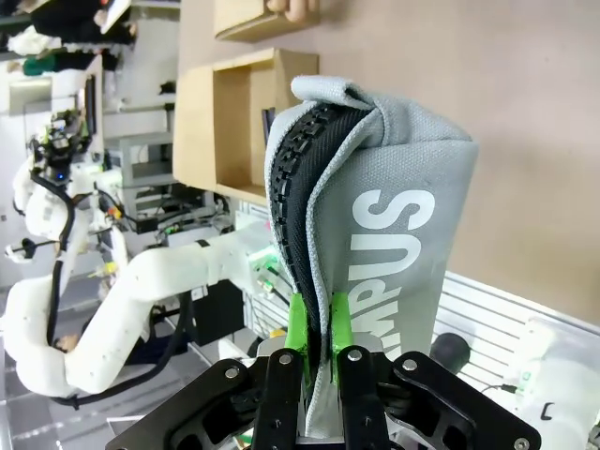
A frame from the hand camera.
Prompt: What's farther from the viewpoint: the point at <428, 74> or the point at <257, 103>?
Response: That would be the point at <257, 103>.

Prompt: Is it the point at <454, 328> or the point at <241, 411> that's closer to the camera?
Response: That's the point at <241, 411>.

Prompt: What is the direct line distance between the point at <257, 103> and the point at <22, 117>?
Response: That's roughly 223.4 inches.

